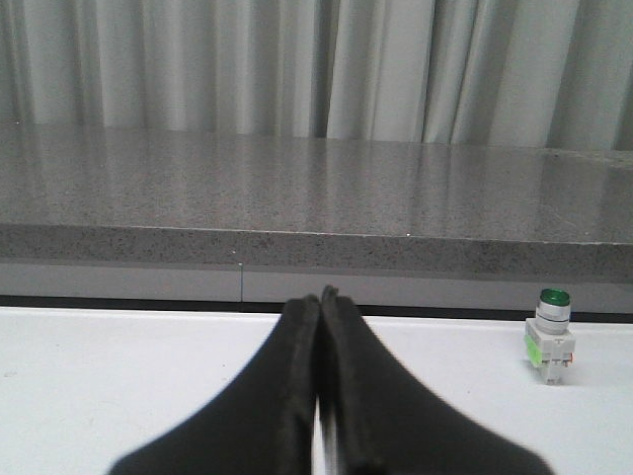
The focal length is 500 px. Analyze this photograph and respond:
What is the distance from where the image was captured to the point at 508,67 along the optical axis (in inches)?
43.62

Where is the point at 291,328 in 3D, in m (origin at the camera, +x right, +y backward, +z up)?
(-0.005, -0.105, -0.019)

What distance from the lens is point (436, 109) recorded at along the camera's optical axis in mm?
1099

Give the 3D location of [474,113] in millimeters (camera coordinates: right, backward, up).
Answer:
(358, -1118, 280)

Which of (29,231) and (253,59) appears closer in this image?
(29,231)

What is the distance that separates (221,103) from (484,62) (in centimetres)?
58.8

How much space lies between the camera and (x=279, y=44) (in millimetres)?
1074

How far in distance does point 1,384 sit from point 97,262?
145 millimetres

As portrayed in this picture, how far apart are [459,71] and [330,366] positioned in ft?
3.564

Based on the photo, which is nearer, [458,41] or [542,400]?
[542,400]

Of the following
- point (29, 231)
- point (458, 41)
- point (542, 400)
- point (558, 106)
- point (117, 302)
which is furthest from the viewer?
point (558, 106)

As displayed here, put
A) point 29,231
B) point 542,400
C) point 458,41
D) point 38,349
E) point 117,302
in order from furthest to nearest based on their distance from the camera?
1. point 458,41
2. point 117,302
3. point 29,231
4. point 38,349
5. point 542,400

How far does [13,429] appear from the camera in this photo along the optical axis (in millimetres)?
375

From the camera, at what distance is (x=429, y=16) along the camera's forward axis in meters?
1.020

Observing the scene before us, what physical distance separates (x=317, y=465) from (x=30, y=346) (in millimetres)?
337

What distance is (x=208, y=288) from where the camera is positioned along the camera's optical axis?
54.9 centimetres

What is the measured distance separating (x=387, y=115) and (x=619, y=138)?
1.768 feet

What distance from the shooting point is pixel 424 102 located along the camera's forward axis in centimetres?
109.5

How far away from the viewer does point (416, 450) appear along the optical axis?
6.3 centimetres

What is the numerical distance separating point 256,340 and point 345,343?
416 mm

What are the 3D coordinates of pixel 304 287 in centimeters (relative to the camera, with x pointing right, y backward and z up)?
(-1.3, -54.7, -5.4)

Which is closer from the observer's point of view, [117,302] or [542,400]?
[542,400]

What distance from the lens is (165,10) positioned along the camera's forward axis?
1021 mm
